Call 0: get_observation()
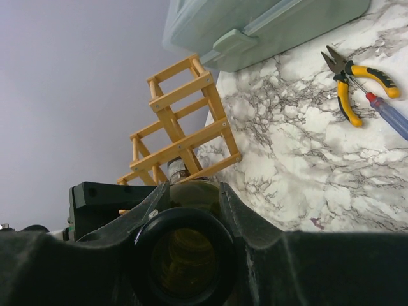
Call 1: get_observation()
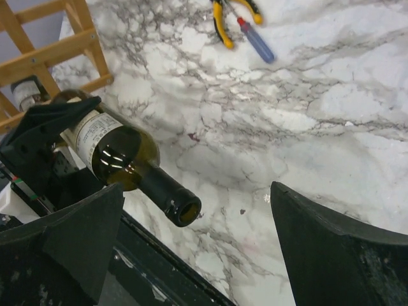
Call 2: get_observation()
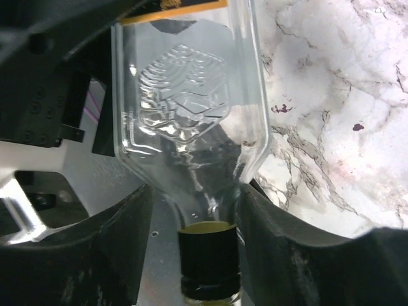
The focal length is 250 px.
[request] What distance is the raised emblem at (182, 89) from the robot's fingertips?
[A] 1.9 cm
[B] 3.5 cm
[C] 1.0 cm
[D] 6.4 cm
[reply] D
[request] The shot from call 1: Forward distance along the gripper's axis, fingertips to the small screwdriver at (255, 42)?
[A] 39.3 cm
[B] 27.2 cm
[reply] B
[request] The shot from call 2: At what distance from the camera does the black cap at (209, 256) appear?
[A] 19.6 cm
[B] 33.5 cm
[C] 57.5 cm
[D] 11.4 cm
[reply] D
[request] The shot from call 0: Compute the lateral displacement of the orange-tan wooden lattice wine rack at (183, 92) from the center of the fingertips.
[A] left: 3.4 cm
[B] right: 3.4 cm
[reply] A
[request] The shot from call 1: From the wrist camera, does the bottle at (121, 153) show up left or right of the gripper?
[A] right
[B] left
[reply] B
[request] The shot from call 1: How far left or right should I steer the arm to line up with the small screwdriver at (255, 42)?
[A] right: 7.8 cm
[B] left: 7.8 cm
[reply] A
